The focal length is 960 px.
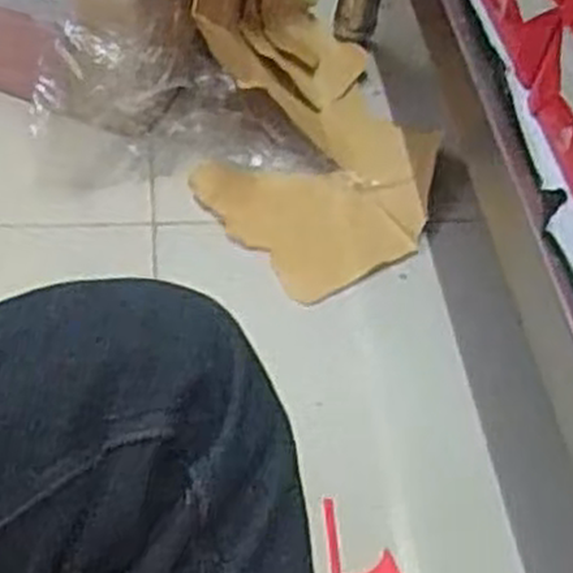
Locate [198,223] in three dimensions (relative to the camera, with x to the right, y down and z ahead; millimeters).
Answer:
(-64, -46, 697)

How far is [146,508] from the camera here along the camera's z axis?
40.2cm

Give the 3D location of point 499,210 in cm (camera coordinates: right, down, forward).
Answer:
(15.5, -5.6, 70.3)

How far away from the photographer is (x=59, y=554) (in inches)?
15.70

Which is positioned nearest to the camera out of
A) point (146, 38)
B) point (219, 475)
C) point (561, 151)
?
point (219, 475)

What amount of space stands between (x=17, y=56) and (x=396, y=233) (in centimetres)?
31.2

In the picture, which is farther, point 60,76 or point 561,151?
point 60,76

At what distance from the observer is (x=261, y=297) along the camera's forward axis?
667mm

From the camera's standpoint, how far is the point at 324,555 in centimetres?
56.3

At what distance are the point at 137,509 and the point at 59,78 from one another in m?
0.381

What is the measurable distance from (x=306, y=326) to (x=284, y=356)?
2.9 centimetres

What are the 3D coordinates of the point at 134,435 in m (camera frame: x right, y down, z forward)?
(-0.064, 0.062, 0.405)

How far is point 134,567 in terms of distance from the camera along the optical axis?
15.68 inches

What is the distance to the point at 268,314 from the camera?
65.9 centimetres

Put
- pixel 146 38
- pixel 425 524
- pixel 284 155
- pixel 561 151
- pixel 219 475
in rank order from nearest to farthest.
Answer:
1. pixel 219 475
2. pixel 561 151
3. pixel 425 524
4. pixel 146 38
5. pixel 284 155

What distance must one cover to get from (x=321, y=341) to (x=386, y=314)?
5.1 centimetres

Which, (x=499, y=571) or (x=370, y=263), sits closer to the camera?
(x=499, y=571)

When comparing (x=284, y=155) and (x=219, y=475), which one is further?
(x=284, y=155)

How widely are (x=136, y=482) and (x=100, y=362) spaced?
52mm

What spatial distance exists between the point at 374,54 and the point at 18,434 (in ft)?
1.737

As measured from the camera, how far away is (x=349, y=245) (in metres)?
0.700

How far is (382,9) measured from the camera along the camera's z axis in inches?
32.18

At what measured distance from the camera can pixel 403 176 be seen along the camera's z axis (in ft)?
2.422
